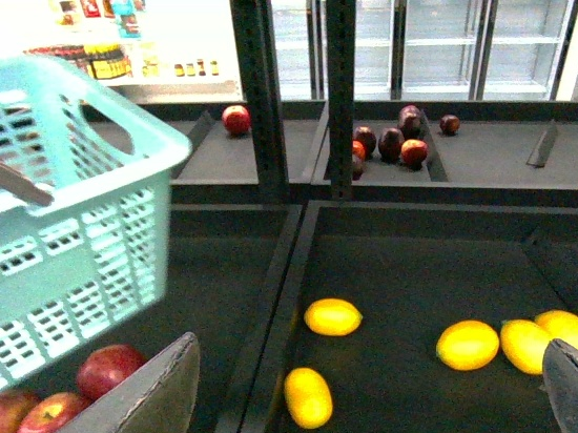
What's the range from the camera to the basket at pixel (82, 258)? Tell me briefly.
Close to 346 mm.
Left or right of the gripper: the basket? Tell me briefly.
left
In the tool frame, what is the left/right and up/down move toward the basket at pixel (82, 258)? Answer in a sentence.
Shift 221 mm to the left and 104 mm down.
